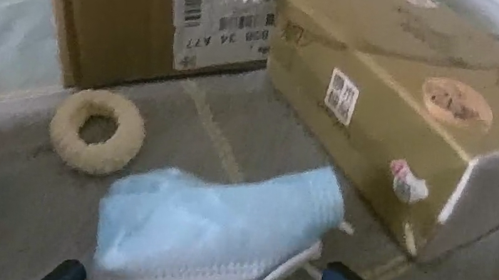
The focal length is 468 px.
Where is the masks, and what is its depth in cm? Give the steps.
Position in the image: (212, 233)
Edge pixels: (96, 243), (322, 241)
Size in pixels = sqrt((322 - 96)^2 + (243 - 241)^2) = 226 px
True size: about 7.4 cm
Depth = focal length * true size / size in pixels = 468 * 7.4 / 226 = 15.3 cm
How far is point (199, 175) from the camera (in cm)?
20.1
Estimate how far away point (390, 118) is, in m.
0.164
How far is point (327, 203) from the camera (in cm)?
14.4
